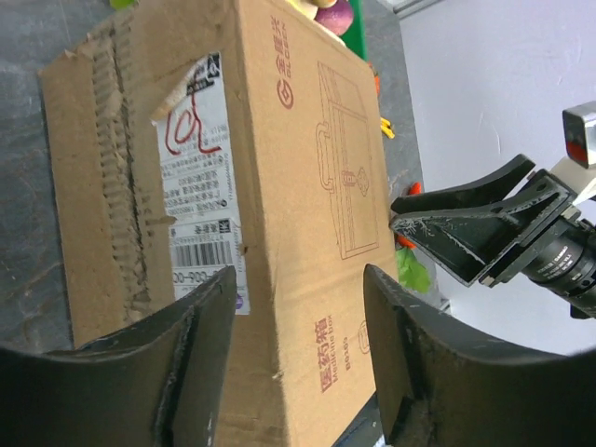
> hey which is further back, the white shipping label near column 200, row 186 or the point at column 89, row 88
The point at column 89, row 88
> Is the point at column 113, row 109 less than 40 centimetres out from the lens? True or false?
True
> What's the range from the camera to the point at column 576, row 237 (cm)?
28.4 centimetres
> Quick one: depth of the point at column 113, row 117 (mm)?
221 millimetres
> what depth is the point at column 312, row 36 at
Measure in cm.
23.1 centimetres
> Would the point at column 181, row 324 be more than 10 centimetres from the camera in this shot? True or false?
False
